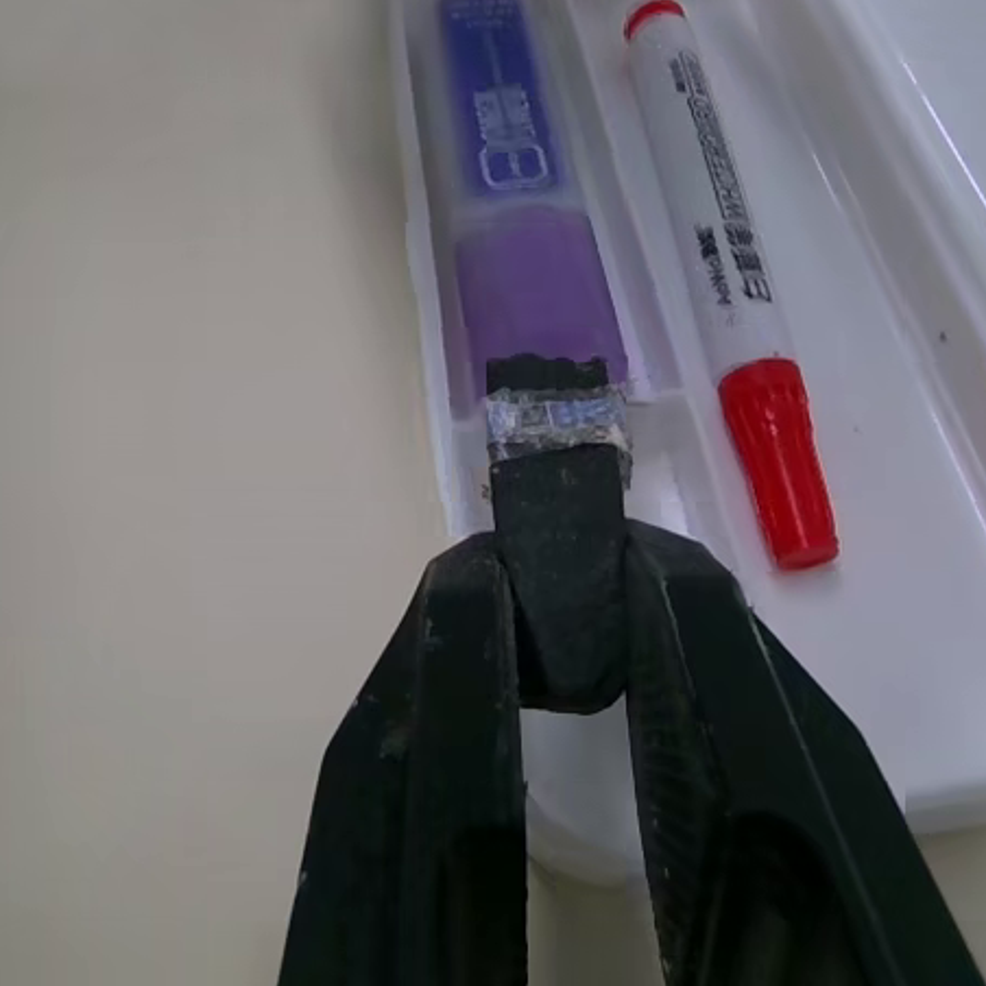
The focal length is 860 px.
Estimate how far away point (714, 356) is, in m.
0.150
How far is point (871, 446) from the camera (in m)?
0.146
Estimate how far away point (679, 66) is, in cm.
17.8
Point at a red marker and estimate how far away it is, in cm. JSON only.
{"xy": [751, 356], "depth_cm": 14.6}
